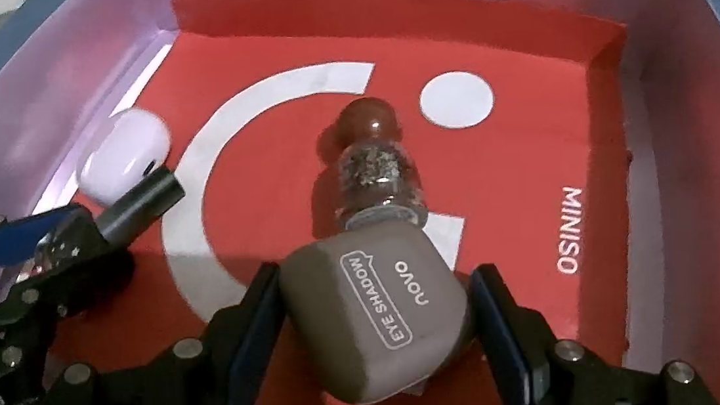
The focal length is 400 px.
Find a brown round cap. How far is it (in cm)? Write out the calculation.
Pixel: (367, 119)
Opposite edges: (335, 125), (396, 116)
Apparent span = √((396 - 335)² + (125 - 116)²) = 62 px
True span ≈ 2.4 cm
Distance = focal length · true span / apparent span = 400 · 2.4 / 62 = 15.5 cm
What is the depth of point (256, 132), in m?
0.18
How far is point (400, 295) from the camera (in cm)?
10.4
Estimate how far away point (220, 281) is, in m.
0.14
